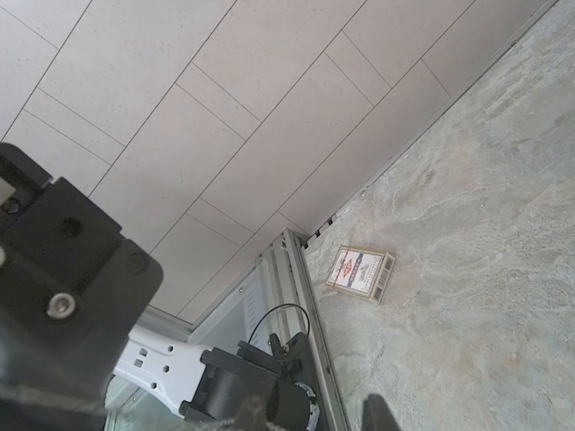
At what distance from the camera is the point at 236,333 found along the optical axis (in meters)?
0.72

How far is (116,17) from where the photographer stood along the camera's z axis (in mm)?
518

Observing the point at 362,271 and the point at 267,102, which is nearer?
the point at 362,271

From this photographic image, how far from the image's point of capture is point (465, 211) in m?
0.46

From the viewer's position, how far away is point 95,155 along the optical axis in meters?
0.62

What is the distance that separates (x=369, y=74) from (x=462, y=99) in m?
0.14

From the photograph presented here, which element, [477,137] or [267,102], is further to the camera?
[267,102]

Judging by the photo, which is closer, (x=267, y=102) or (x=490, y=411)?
(x=490, y=411)

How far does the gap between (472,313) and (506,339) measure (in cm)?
4.2

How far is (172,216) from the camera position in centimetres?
70.1

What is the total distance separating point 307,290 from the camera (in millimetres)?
615

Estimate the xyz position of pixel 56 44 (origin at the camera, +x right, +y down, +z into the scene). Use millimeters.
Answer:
(-302, -212, 525)

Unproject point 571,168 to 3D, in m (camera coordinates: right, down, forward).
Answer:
(0.290, -0.045, 0.383)

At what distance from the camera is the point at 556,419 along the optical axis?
30.6 cm

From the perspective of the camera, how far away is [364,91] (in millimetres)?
619

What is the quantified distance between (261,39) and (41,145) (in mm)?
355

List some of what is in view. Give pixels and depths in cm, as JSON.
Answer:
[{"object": "card pack", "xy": [359, 272], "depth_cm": 52.9}]

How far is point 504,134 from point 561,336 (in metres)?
0.23
